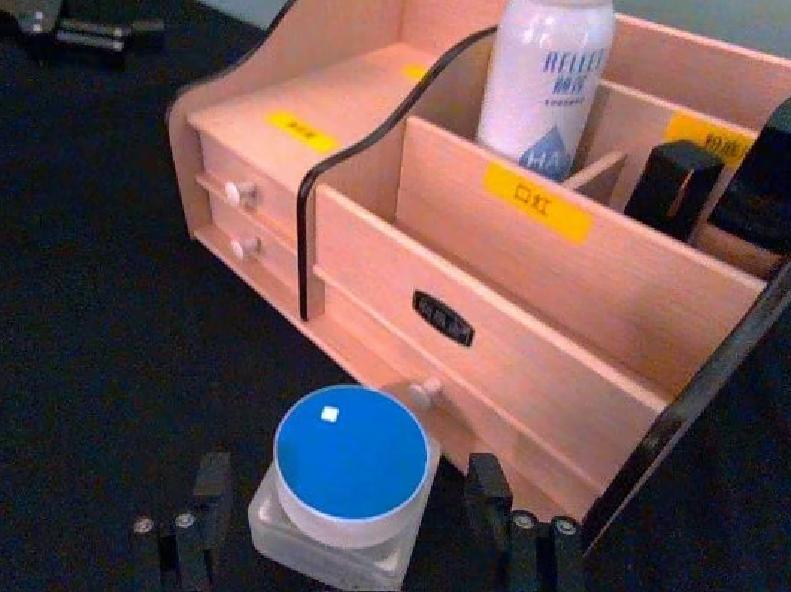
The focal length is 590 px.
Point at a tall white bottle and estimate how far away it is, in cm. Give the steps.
Location: (555, 32)
Edges: (501, 24), (606, 58)
Span in pixels = √((606 - 501)² + (58 - 24)²) = 110 px
Real span ≈ 4.2 cm
Distance = focal length × real span / span in pixels = 590 × 4.2 / 110 = 22.5 cm
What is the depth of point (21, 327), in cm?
32.0
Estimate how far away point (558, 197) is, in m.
0.231
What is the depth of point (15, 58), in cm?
58.7
